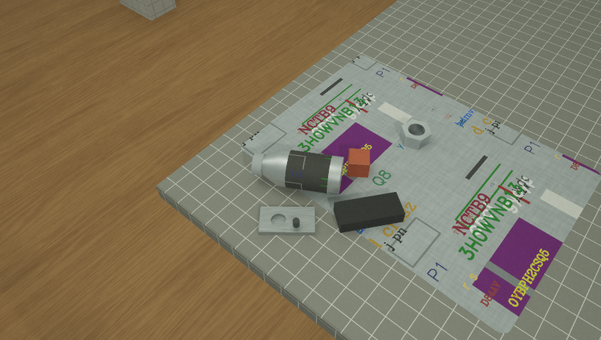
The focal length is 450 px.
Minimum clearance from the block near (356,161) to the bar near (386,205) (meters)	0.04 metres
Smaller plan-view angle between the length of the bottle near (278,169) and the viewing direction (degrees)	78°
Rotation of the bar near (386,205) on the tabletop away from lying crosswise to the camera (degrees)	11°
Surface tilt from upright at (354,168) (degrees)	0°
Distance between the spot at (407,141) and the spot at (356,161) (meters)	0.10 metres
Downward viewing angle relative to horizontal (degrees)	51°
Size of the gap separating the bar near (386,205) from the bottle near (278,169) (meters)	0.01 metres
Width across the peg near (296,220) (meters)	0.01 metres
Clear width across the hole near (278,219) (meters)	0.02 metres
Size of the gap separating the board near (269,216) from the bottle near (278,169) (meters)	0.02 metres
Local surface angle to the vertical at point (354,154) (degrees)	90°
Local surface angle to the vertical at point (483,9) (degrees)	90°
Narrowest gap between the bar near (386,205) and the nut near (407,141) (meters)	0.10 metres
